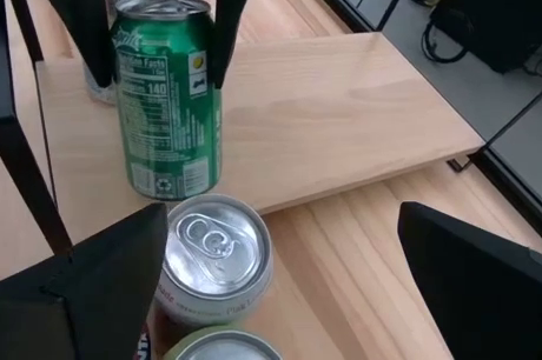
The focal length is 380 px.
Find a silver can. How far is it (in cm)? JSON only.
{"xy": [216, 275], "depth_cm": 18.0}
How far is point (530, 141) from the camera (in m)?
1.916
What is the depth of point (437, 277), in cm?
8.8
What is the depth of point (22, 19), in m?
0.308
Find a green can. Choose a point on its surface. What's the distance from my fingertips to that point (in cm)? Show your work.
Where the fingertips would meet: at (288, 216), depth ≈ 10.9 cm
Green can: at (169, 99), depth ≈ 21.3 cm
Ahead = object depth - fingertip depth = 21.3 - 10.9 = 10.4 cm
Right of the fingertips ≈ -5.6 cm
Down from the fingertips ≈ -4.7 cm
Straight-line distance = √(ahead² + right² + down²) = √(10.4² + (-5.6)² + (-4.7)²) = 12.7 cm
